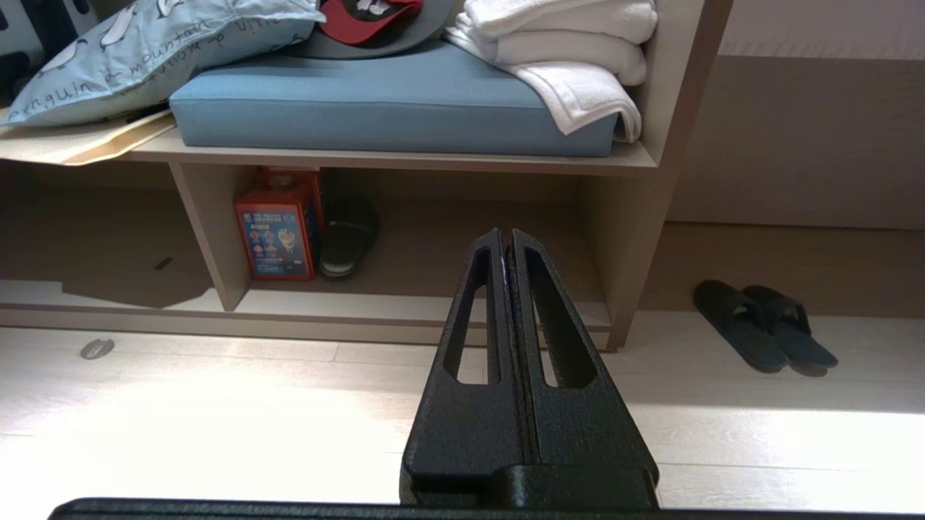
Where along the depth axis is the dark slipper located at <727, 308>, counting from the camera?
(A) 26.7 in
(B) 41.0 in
(B)
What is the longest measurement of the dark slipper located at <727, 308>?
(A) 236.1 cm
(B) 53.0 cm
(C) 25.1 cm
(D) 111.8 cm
(C)
